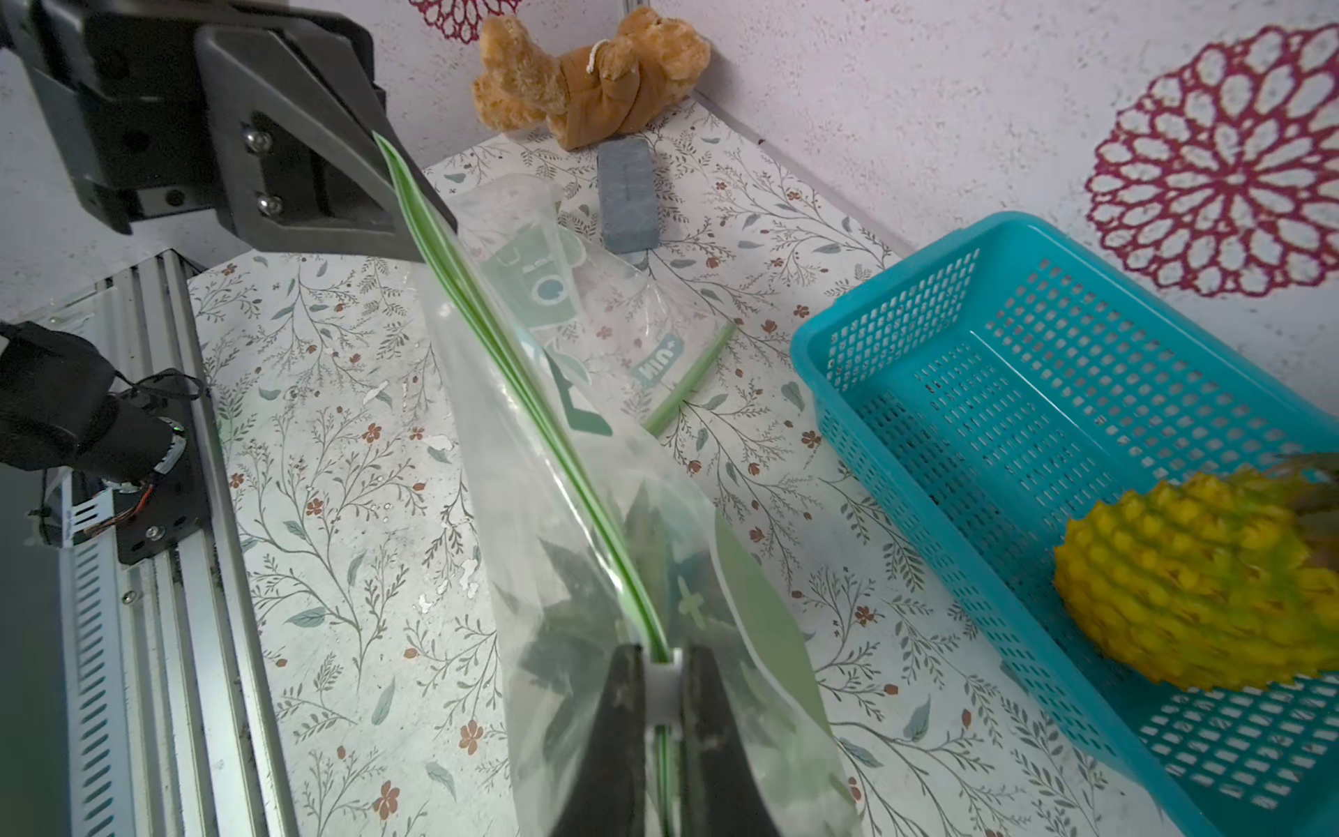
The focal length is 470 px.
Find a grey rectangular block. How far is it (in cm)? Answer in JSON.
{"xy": [630, 210], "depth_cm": 55.2}
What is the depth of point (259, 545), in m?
0.421
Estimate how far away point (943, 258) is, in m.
0.393
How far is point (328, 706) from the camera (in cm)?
35.8
